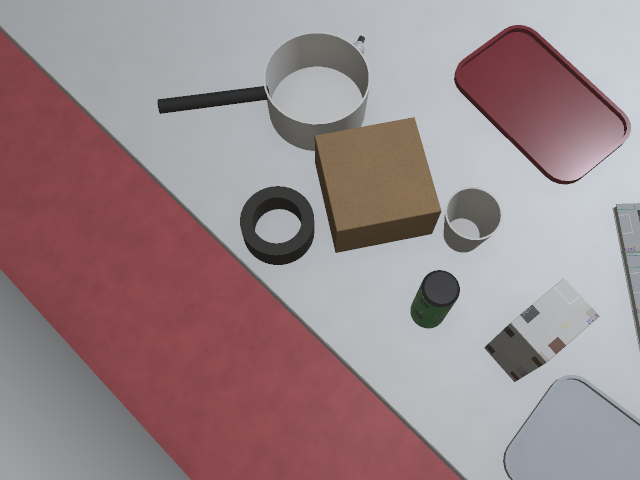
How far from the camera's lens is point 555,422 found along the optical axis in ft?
3.423

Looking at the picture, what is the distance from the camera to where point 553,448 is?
1.031 meters

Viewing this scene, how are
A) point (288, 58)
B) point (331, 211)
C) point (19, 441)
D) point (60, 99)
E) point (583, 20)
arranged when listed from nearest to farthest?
point (19, 441) < point (331, 211) < point (288, 58) < point (583, 20) < point (60, 99)

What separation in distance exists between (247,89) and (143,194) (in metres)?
0.821

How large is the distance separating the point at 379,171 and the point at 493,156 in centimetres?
23.4

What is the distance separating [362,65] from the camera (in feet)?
3.827

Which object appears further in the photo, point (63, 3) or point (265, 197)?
point (63, 3)

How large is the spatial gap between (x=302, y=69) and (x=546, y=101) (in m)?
0.422

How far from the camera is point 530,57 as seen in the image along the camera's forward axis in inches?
49.44

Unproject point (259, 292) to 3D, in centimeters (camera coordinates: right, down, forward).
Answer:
(-14.9, 12.9, 177.0)

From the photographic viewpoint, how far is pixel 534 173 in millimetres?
1183

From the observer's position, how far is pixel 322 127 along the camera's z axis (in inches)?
44.00

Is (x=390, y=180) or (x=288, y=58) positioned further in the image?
(x=288, y=58)

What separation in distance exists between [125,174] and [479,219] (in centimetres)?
107.6

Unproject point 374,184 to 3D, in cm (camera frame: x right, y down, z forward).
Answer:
(8.1, -8.3, 107.0)

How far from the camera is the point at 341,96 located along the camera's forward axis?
1228 millimetres

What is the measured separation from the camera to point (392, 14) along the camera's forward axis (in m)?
1.291

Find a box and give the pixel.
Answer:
(541, 331)
